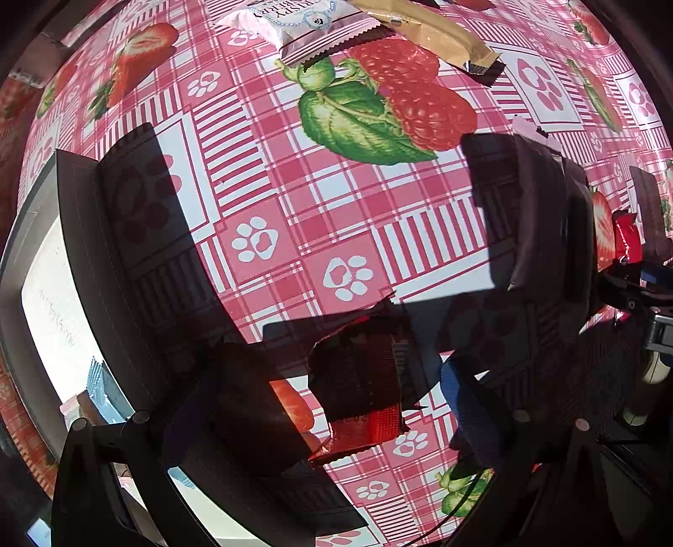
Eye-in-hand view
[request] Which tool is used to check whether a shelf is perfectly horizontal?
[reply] A spirit level
[request] Find the distance between the red snack packet at 358,387 and the camera. (in centimetres) Round it.
[reply] Roughly 8cm
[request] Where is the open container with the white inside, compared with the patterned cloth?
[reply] The open container is on the patterned cloth.
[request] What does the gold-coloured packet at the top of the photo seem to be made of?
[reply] It seems to be made of thin plastic or foil wrapping.
[request] How far off is the point at 239,314 from whoever took this picture, in centimetres? Round it.
[reply] Roughly 10cm
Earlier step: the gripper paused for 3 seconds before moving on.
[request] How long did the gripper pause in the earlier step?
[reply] 3 seconds
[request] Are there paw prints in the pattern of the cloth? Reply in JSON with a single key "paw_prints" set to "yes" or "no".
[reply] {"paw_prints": "yes"}
